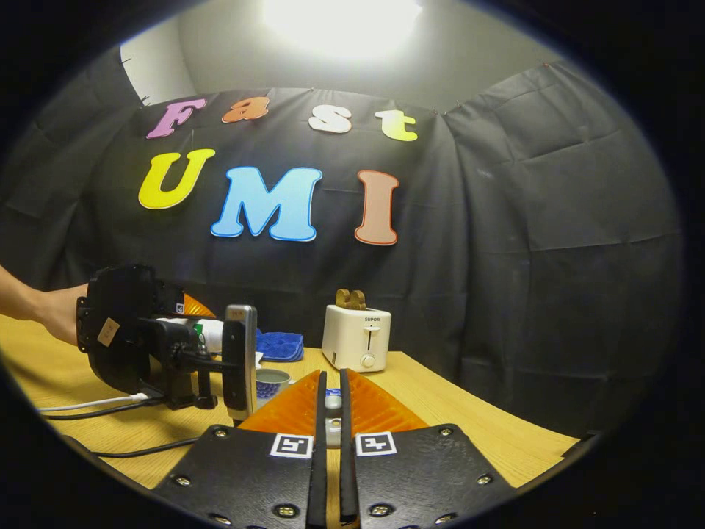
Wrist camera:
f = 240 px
Query: What's the straight distance from the blue cloth located at column 280, row 345 over to the white toaster located at column 358, row 339? (in m) Tell me briefly.
Result: Roughly 0.217 metres.
Query: What's the camera depth reading for the white toaster located at column 358, row 339? (in m) Answer in a sentence.
Result: It's roughly 0.479 metres from the lens.
Query: Quick one: the spot at pixel column 305, row 225 or the blue cloth located at column 280, row 345, which is farther out from the camera? Answer in a sentence.
Result: The farther one is the spot at pixel column 305, row 225.
Query: How much distance lies between the spot at pixel column 305, row 225 and the spot at pixel column 294, row 168, point to point? (in m) Tell me briefly.
Result: 0.257 metres or so.
Query: What's the depth of the spot at pixel column 170, row 219 in this frame? (in m) Tell me briefly.
Result: Depth: 0.640 metres.
Query: What's the depth of the spot at pixel column 346, row 123 in this frame? (in m) Tell me briefly.
Result: 0.840 metres from the camera.
Query: I'm trying to tell which is farther from the camera, the spot at pixel column 470, row 411 or the spot at pixel column 294, row 168. Tell me briefly.
Result: the spot at pixel column 294, row 168
Query: How far are the spot at pixel column 346, row 123 and the spot at pixel column 170, row 219 from each other? (in m) Answer in a sentence.
Result: It comes to 0.838 metres.
